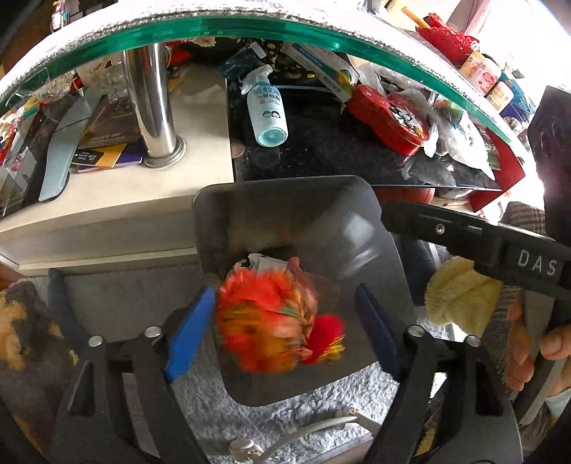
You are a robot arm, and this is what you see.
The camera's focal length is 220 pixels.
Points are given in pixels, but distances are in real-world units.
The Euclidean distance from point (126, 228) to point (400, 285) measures three hundred thirteen millimetres.
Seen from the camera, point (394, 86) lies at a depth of three hundred seventy-three millimetres.
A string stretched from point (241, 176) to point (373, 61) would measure one hundred seventy-two millimetres.
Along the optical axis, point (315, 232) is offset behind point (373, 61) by one hundred eleven millimetres.
